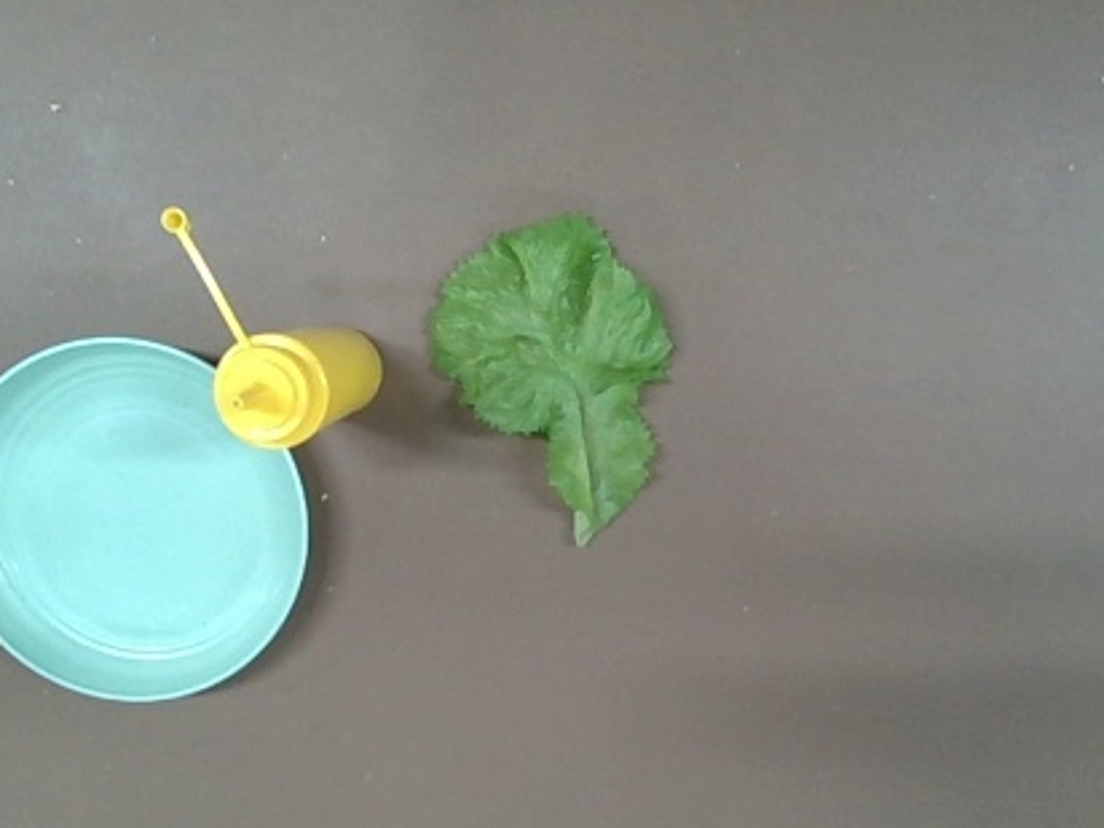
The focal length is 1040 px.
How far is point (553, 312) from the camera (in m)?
0.541
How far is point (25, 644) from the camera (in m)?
0.568
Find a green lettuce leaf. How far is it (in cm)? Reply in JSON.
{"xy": [547, 330], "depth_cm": 54.2}
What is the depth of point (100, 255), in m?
0.554
